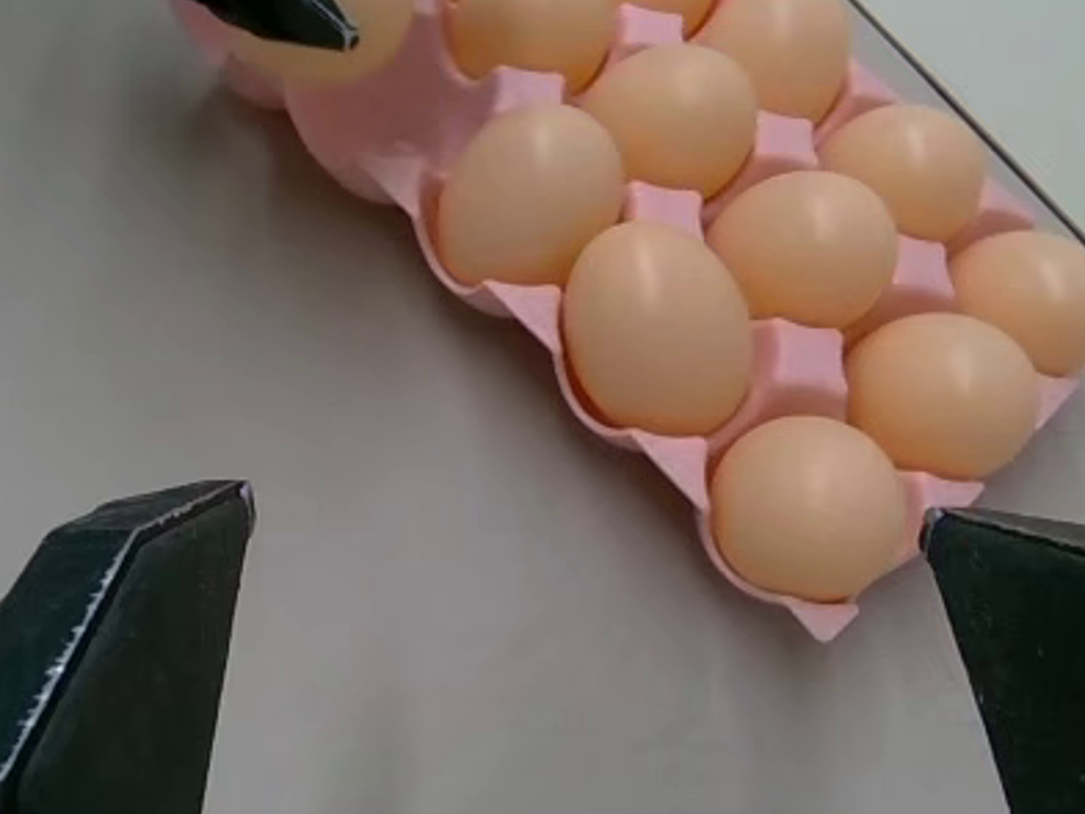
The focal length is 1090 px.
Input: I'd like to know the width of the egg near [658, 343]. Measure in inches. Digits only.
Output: 1.5
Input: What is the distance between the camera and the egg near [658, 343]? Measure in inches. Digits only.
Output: 8.7
